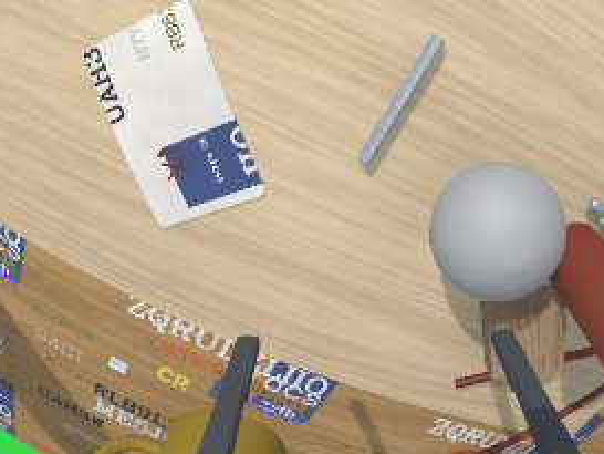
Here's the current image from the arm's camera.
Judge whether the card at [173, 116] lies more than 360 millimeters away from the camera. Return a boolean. false
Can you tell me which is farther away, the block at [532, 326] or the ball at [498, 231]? the block
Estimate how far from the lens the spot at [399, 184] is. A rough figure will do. 19 centimeters
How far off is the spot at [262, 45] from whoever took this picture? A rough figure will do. 17 centimeters
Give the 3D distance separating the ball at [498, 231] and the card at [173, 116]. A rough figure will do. 13 centimeters
